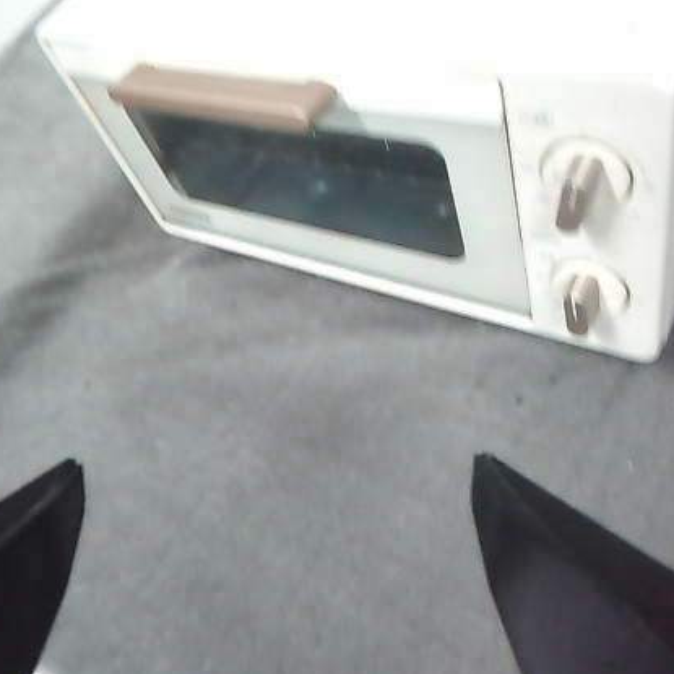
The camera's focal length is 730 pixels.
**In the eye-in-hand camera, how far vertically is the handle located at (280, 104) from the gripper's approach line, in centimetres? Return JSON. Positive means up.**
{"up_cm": 3.5}

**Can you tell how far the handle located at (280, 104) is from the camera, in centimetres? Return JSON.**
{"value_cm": 34.6}

